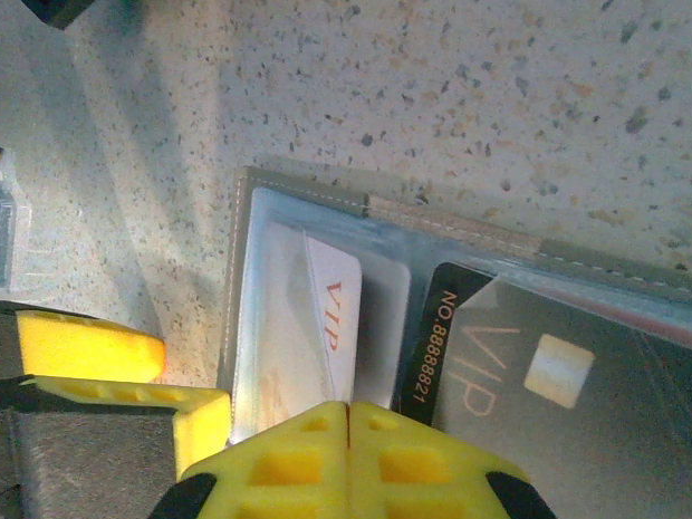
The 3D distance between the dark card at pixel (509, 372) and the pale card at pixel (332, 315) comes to 1.9 in.
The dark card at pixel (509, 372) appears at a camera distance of 3.5 in.
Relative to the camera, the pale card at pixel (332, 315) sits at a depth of 4.8 in.
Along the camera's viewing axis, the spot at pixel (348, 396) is 4.4 in out.
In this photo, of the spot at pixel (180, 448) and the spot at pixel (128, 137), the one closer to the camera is the spot at pixel (180, 448).
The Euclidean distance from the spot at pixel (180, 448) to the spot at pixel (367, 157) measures 3.7 in.
